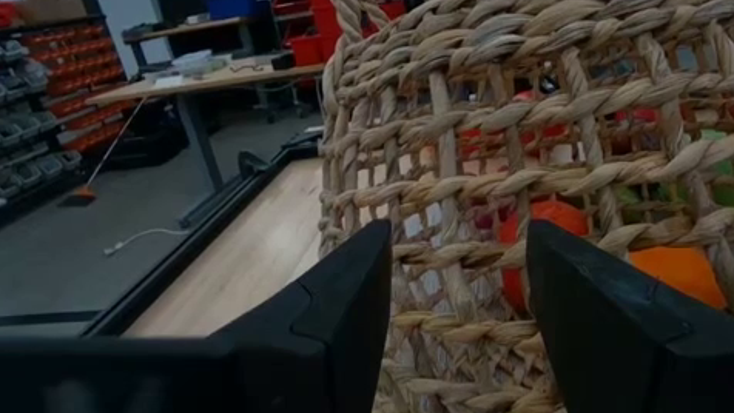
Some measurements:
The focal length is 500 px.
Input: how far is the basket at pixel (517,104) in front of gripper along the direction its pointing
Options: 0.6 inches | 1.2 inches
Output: 1.2 inches
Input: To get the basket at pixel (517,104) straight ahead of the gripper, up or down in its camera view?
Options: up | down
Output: up
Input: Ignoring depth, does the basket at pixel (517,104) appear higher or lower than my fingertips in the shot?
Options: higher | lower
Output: higher
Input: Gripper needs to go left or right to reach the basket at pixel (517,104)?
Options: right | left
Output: right
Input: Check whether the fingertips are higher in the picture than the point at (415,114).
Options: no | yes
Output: no
